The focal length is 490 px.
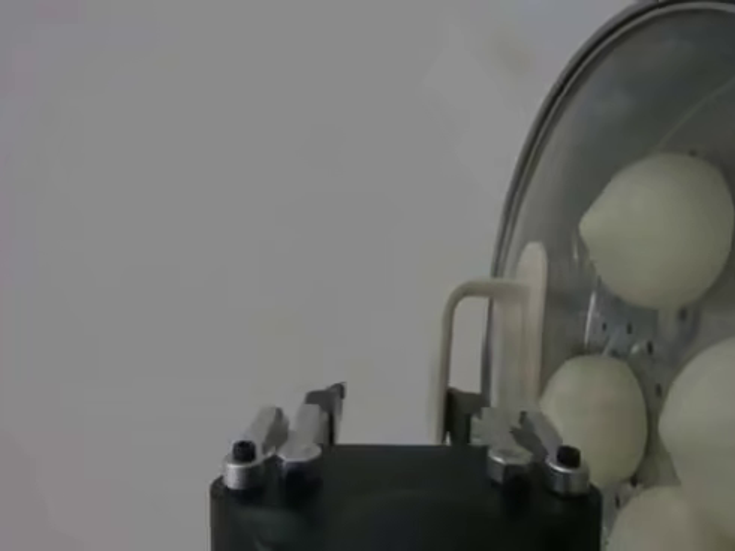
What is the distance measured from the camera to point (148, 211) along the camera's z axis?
0.538 meters

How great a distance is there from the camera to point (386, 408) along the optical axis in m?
0.521

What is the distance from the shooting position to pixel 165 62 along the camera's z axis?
0.548 metres

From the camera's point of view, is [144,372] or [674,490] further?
[144,372]

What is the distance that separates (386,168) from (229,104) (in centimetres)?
19.0

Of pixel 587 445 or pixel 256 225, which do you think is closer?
pixel 587 445

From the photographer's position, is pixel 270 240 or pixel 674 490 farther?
pixel 270 240

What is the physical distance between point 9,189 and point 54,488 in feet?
1.038

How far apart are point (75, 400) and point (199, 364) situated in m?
0.132

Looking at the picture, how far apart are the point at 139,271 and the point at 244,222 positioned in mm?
124

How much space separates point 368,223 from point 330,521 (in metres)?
0.439

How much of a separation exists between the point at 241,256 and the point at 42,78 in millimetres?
289

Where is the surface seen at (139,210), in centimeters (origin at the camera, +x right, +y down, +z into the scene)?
(-24.8, -7.1, 53.7)

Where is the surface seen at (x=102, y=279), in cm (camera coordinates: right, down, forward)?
(-28.3, 0.4, 52.6)

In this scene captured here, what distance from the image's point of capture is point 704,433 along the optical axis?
17.9 cm

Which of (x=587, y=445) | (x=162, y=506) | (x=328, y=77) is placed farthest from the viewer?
(x=328, y=77)

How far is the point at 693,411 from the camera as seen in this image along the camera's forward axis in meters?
0.185

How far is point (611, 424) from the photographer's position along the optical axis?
0.268m

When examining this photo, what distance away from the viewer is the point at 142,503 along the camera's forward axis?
0.502 m

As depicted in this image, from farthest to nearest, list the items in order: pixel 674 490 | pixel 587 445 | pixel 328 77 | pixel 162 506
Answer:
pixel 328 77 → pixel 162 506 → pixel 587 445 → pixel 674 490

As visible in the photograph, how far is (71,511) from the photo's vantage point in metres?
0.499

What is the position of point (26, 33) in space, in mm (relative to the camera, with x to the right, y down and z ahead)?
(-372, -263, 537)

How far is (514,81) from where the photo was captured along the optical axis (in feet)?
1.914
